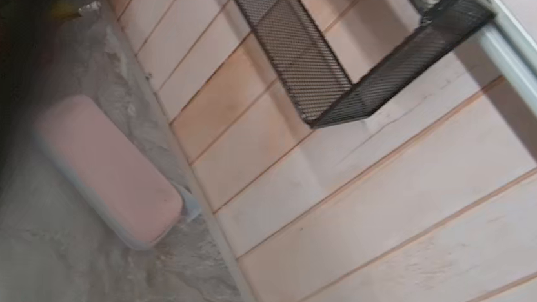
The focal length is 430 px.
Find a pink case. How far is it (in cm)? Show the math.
Pixel: (131, 193)
Opposite edges: (49, 109), (166, 232)
Apparent span = sqrt((166 - 49)^2 + (232 - 109)^2) = 170 px
Real span ≈ 16.9 cm
Distance from the camera = focal length * real span / apparent span = 430 * 16.9 / 170 = 42.7 cm
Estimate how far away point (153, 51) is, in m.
0.636
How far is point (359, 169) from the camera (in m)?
0.460
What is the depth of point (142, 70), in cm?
64.7
